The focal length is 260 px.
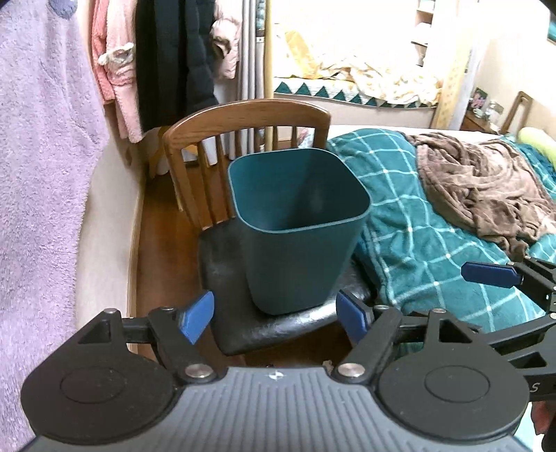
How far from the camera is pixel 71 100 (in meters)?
0.383

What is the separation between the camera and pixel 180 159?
22.17 inches

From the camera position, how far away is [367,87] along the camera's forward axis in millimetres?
1496

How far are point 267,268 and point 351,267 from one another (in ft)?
1.064

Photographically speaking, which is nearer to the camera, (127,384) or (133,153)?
(127,384)

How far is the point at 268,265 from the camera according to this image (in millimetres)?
400

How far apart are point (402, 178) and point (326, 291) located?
395 mm

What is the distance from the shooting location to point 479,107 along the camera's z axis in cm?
159.9

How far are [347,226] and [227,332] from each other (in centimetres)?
34.8

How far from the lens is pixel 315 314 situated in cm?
56.4

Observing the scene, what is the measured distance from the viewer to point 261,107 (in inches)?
23.27

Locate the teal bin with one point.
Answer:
(299, 225)

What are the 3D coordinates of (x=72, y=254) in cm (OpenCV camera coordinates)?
(-37.5, 4.4, 36.7)

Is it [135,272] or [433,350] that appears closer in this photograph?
[433,350]

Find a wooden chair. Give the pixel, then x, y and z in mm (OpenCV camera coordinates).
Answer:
(243,120), at (-83, -270, 595)

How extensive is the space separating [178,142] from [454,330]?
1.934 ft

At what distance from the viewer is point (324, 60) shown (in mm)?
1412

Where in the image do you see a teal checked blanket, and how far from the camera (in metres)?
(417, 223), 0.592 metres

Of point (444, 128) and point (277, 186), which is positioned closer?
point (277, 186)

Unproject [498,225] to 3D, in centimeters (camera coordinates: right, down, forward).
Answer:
(67.6, -1.6, 57.5)
